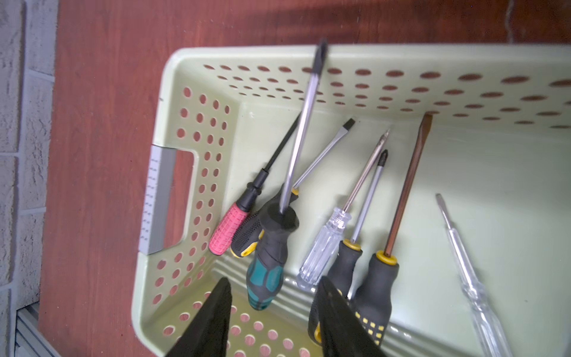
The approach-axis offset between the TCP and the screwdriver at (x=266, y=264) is 53 mm.
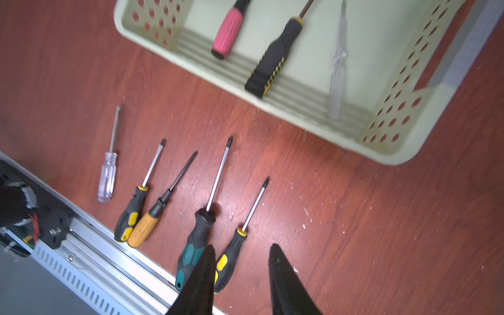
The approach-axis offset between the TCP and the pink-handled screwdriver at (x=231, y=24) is 194 mm.
